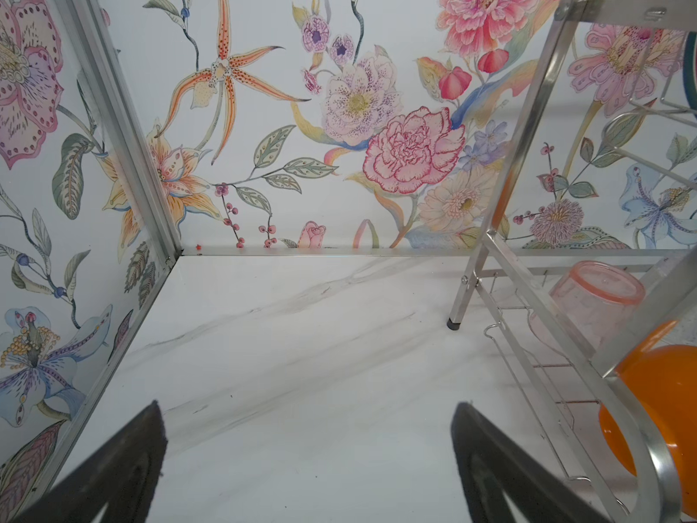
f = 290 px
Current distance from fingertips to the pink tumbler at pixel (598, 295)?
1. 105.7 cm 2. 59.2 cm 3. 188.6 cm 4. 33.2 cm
4
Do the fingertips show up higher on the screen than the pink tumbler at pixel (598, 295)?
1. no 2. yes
1
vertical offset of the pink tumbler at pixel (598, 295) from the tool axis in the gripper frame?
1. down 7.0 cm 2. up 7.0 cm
1
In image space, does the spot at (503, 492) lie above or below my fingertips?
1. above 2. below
2
